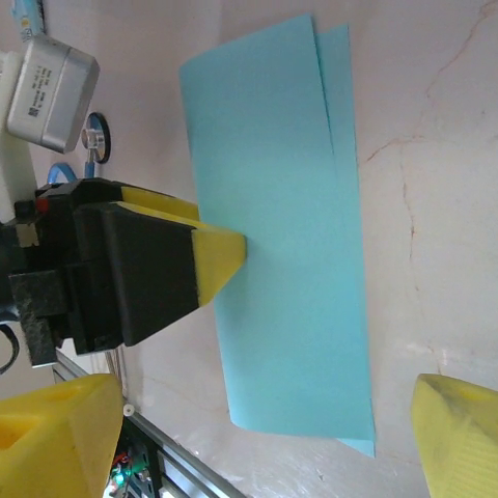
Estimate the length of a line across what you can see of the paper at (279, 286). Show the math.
Real size ~ 21.9 cm
Edges: (262, 31), (289, 432)
Size in pixels = sqrt((289 - 262)**2 + (432 - 31)**2) = 402 px
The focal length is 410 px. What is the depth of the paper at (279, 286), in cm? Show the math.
Distance = focal length * real size / size in pixels = 410 * 21.9 / 402 = 22.3 cm
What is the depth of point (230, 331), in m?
0.256
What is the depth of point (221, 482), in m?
0.322
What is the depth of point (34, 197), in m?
0.187
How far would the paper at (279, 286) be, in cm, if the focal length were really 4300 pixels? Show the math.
Distance = focal length * real size / size in pixels = 4300 * 21.9 / 402 = 234.3 cm
